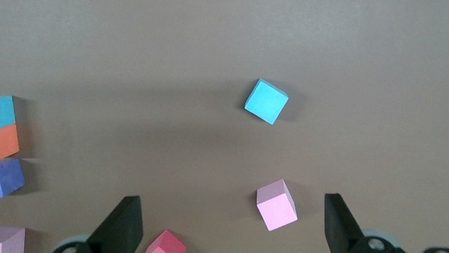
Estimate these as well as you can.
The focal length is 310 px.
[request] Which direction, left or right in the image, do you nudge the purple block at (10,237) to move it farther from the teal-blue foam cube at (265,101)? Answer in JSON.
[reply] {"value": "left"}
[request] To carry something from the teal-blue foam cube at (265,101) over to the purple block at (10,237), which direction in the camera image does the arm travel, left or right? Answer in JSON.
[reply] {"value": "left"}
